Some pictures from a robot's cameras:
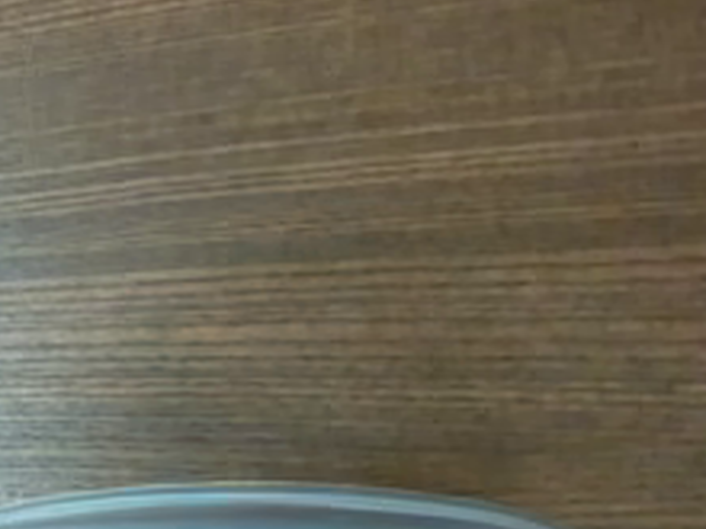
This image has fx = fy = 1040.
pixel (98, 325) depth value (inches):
9.1
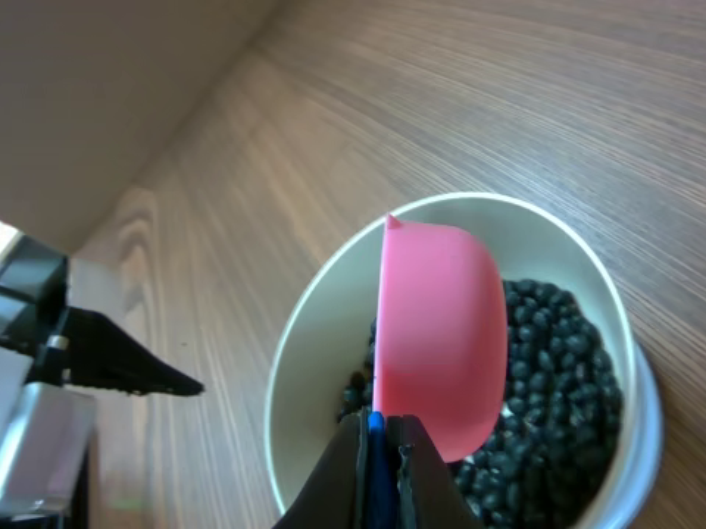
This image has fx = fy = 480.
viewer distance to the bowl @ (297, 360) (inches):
10.0
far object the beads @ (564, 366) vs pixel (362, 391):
pixel (362, 391)
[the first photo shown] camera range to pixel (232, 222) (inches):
9.1
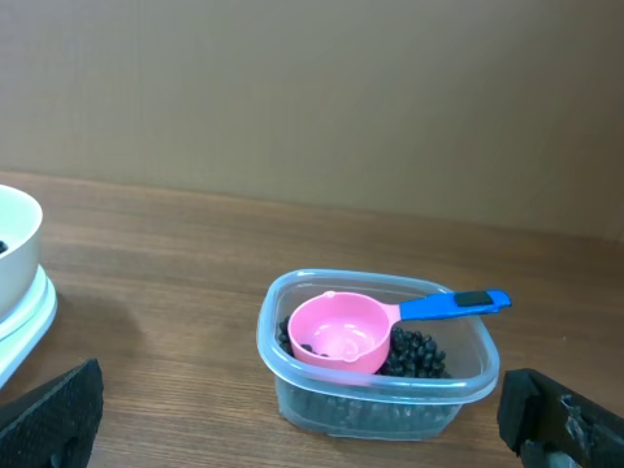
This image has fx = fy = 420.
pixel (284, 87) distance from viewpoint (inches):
22.0
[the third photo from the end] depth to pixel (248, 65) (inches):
9.3
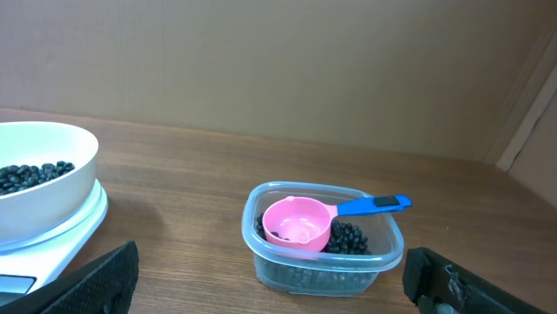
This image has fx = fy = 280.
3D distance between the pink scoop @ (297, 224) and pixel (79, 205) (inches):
9.3
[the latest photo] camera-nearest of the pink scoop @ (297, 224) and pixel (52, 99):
pink scoop @ (297, 224)
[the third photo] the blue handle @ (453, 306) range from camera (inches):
11.9
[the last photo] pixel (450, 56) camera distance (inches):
21.9
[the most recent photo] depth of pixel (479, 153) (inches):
25.8
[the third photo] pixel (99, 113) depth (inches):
22.6
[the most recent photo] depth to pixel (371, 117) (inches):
24.3
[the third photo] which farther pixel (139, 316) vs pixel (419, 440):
pixel (139, 316)
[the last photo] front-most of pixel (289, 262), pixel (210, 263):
pixel (289, 262)
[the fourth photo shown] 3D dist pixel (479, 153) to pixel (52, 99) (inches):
37.9
